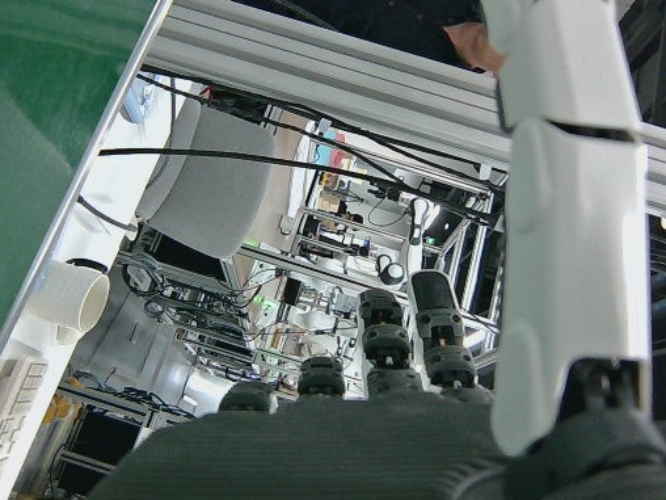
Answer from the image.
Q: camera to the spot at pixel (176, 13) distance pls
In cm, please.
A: Close to 46.3 cm.
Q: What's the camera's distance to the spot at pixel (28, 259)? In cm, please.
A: 25.4 cm from the camera.
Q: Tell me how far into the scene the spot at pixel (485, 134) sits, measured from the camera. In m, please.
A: 0.453 m, roughly.
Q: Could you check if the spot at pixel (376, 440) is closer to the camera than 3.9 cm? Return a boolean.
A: False
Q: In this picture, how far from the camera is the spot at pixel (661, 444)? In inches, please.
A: Looks like 2.6 in.
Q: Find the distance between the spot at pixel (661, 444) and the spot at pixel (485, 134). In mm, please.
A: My estimate is 409 mm.
